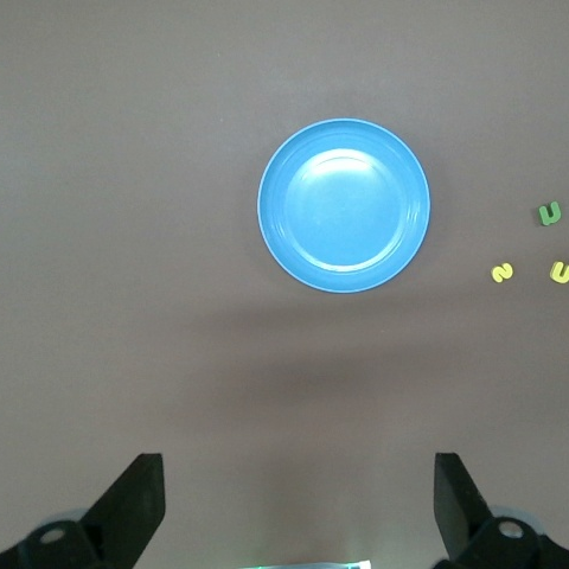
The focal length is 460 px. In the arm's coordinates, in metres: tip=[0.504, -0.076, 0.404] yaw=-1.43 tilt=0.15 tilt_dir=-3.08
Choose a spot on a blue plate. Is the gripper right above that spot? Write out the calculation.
Blue plate: at (343, 200)
Going straight down, the gripper lands at: (325, 263)
Offset right in the picture ≈ 0.023 m
Offset up in the picture ≈ 0.074 m
Picture right, in the arm's axes = (cos(yaw), sin(yaw)) = (cos(-1.43), sin(-1.43)) = (0.140, -0.990)
Picture up, in the arm's axes = (-sin(yaw), cos(yaw)) = (0.990, 0.140)
Move = offset right * picture right + offset up * picture up = 0.023 * (0.140, -0.990) + 0.074 * (0.990, 0.140) = (0.076, -0.012) m
New position = tip + move = (0.504, -0.076) + (0.076, -0.012) = (0.580, -0.088) m
Distance to move = sqrt(0.076^2 + (-0.012)^2) = 0.077 m
Lined up (within 0.02 m)? 0.077 >= 0.02, so no
